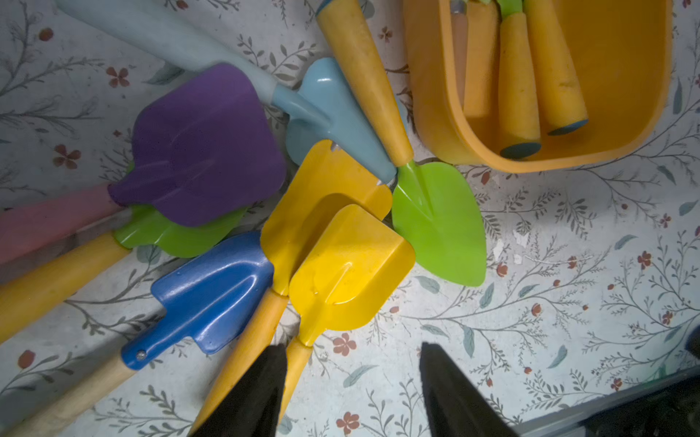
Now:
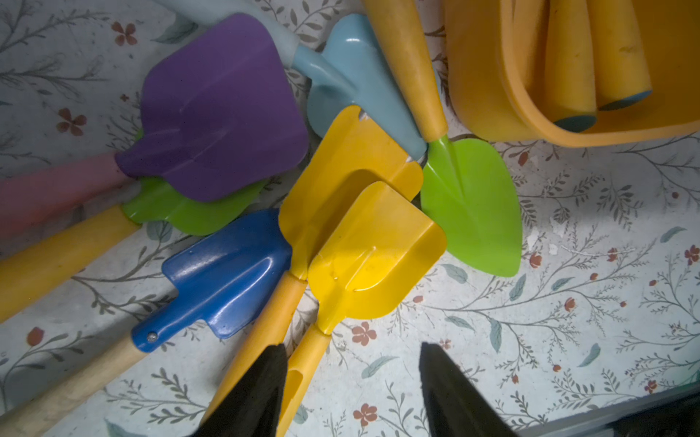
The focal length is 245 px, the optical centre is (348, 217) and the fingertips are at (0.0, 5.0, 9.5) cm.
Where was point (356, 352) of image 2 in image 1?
[337, 362]
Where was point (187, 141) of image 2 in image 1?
[175, 171]
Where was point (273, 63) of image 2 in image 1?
[252, 105]
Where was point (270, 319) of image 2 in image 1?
[254, 334]
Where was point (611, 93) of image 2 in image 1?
[555, 122]
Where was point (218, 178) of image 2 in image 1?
[204, 205]
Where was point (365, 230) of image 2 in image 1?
[341, 248]
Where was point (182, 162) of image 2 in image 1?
[171, 190]
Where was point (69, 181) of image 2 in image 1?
[64, 212]
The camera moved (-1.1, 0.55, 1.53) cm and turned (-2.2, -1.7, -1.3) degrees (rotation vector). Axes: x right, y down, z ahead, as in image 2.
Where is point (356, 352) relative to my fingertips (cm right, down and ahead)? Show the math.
Same point in image 1: (337, 362)
Lens distortion: small
Without the rotation = (337, 362) rotated by (2.2, 1.7, 1.3) degrees = (341, 349)
Shift in x = 341 - 356 = -15 px
Pixels from centre = 341 - 348 = -7 px
Depth = (focal length * move right - pixels from centre * move ahead) / shift = (245 * (-1.1) - (-7) * 1.53) / (-15) = (-269.5 - (-10.71)) / (-15) = -258.79 / (-15) = 17.3 cm
Right of the camera: about 0.5 cm
Down from the camera: about 8.9 cm
From the fingertips = (right, down, depth) - fingertips = (0.5, 8.9, 17.3) - (0.0, 5.0, 9.5) = (0.5, 3.9, 7.8) cm
Would closing now pinch that exact spot? no
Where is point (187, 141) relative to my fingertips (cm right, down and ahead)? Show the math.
Same point in image 1: (175, 171)
Lens distortion: small
Without the rotation = (175, 171) rotated by (2.2, 1.7, 1.3) degrees = (185, 158)
Shift in y = 158 - 141 = 17 px
Pixels from centre = 158 - 217 = -59 px
Depth = (focal length * move down - pixels from centre * move ahead) / shift = (245 * 0.55 - (-59) * 1.53) / 17 = (134.75 - (-90.27)) / 17 = 225.02 / 17 = 13.2 cm
Right of the camera: about -8.7 cm
Down from the camera: about -3.9 cm
From the fingertips = (right, down, depth) - fingertips = (-8.7, -3.9, 13.2) - (0.0, 5.0, 9.5) = (-8.7, -8.9, 3.7) cm
Would closing now pinch that exact spot? no
